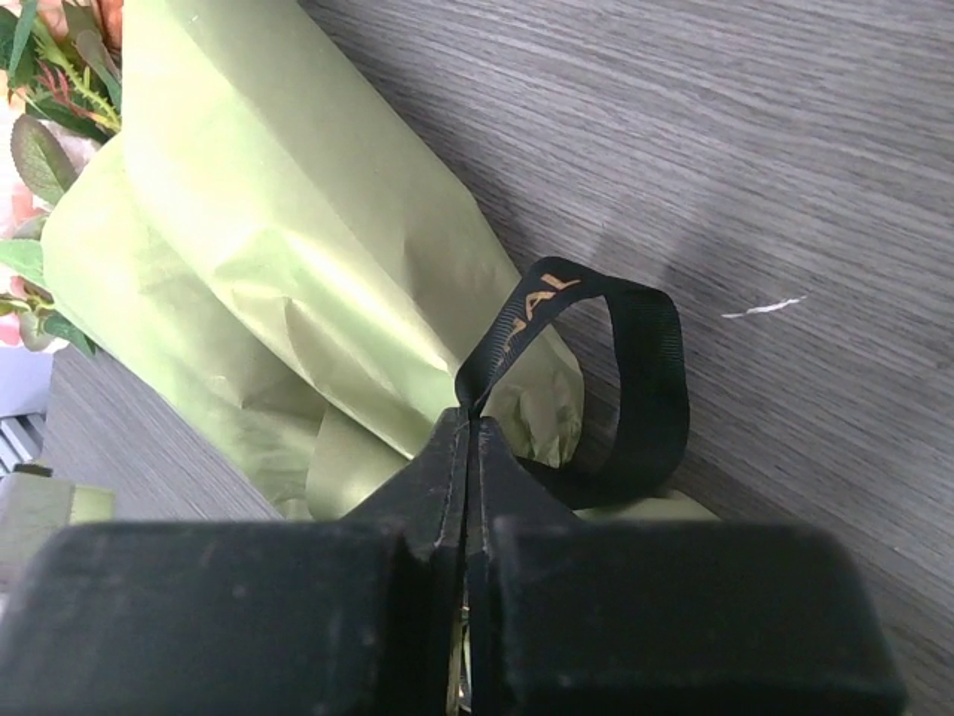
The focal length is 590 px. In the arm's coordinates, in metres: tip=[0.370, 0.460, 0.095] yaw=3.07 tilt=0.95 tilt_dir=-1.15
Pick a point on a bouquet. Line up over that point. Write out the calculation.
Bouquet: pixel (61, 45)
Going straight down, the gripper lands at: (527, 411)
Offset right in the picture ≈ -0.227 m
Offset up in the picture ≈ 0.148 m
Picture right, in the arm's axes = (cos(yaw), sin(yaw)) = (cos(3.07), sin(3.07)) = (-0.997, 0.072)
Picture up, in the arm's axes = (-sin(yaw), cos(yaw)) = (-0.072, -0.997)
Move = offset right × picture right + offset up × picture up = -0.227 × (-0.997, 0.072) + 0.148 × (-0.072, -0.997) = (0.216, -0.164) m
Goal = tip + move = (0.370, 0.460) + (0.216, -0.164) = (0.586, 0.296) m
Distance to move = √(0.216² + (-0.164)²) = 0.271 m
Lined up before the move (within 0.02 m)? 0.271 ≥ 0.02, so no
